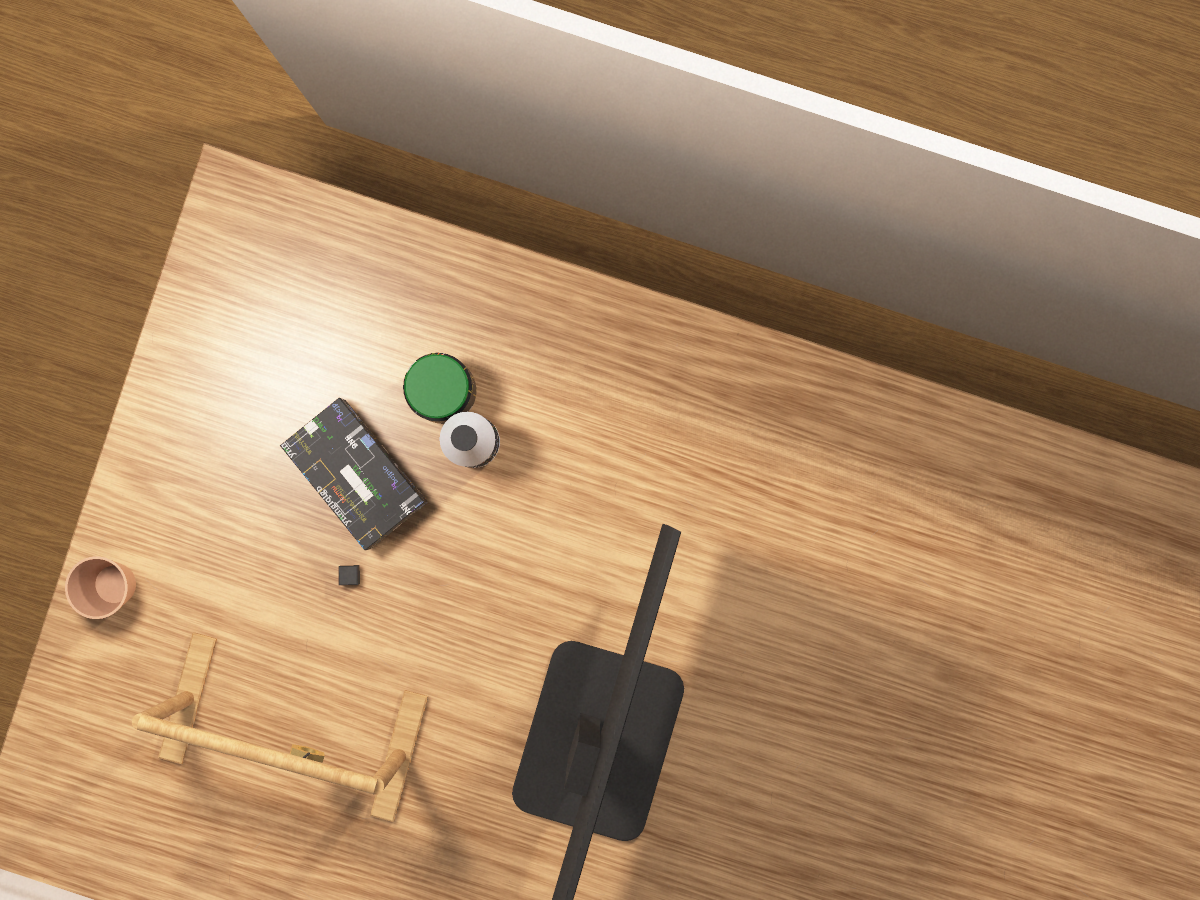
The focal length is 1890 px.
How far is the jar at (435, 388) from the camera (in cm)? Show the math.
True size ≈ 8.3 cm
Edges: (407, 403), (469, 371)
Size in pixels = sqrt((469 - 407)^2 + (403 - 371)^2) = 70 px
Depth = focal length * true size / size in pixels = 1890 * 8.3 / 70 = 224.1 cm
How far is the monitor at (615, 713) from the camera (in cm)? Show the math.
True size ≈ 16.9 cm
Edges: (541, 691), (672, 730)
Size in pixels = sqrt((672 - 541)^2 + (730 - 691)^2) = 137 px
Depth = focal length * true size / size in pixels = 1890 * 16.9 / 137 = 233.1 cm
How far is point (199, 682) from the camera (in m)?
2.33
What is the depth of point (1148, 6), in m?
3.11
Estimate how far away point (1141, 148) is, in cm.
310.8
